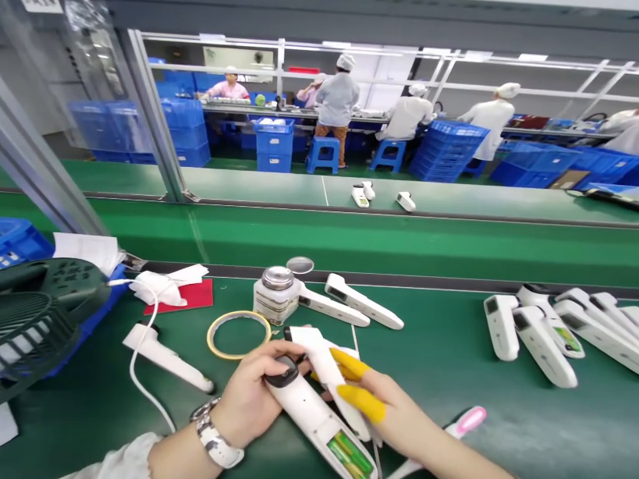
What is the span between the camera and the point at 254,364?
0.219 metres

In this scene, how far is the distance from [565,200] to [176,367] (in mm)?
1517

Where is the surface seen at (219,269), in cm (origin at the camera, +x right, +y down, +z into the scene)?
(-19.4, 7.8, 44.8)

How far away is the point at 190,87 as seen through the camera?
3.518m

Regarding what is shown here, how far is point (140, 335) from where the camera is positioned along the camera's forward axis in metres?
0.285

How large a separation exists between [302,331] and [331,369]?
0.188 ft

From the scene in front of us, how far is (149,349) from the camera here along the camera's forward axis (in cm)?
27.4

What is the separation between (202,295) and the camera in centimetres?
38.9

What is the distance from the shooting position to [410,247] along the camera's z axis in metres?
0.734

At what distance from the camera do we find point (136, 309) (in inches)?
13.68

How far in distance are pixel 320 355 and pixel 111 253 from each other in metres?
0.371

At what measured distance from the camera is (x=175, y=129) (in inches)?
98.08

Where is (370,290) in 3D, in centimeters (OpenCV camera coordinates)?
(9.8, 13.4, 49.3)

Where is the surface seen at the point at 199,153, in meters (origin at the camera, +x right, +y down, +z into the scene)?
(-1.466, -1.375, 2.855)

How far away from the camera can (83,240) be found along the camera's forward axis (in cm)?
34.8

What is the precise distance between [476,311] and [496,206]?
2.003ft
